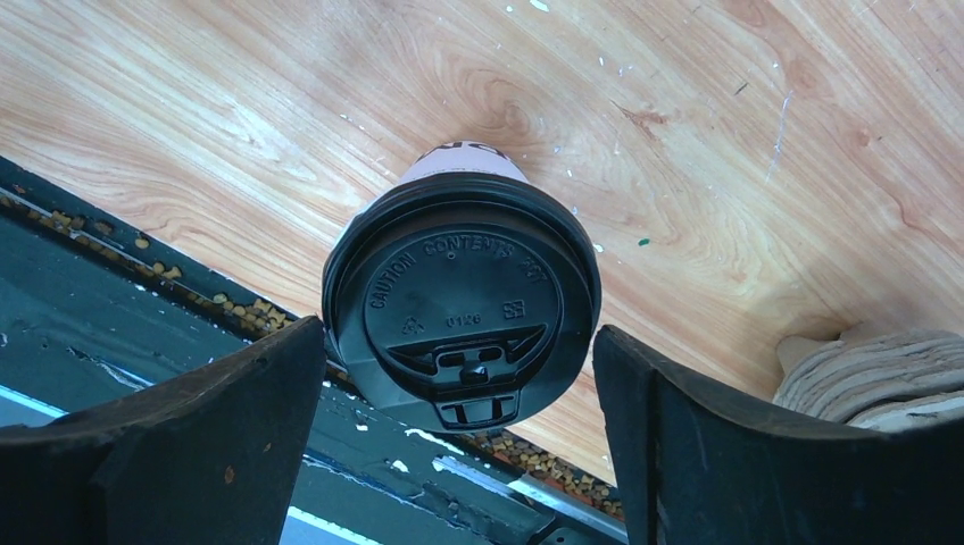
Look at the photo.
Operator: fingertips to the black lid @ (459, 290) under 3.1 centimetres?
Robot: Yes.
